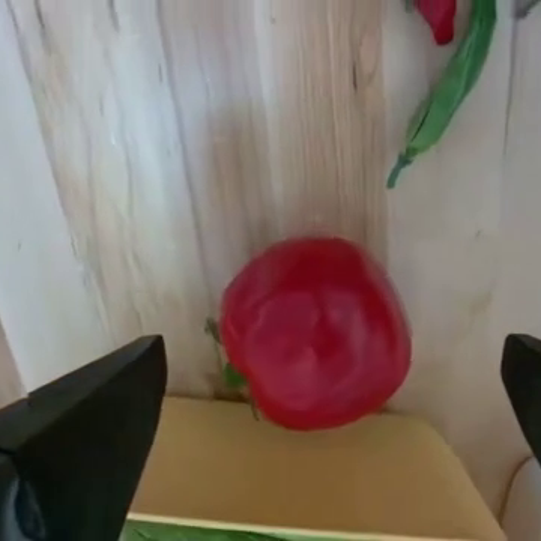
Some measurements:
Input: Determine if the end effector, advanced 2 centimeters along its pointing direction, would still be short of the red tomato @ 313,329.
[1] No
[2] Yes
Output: 2
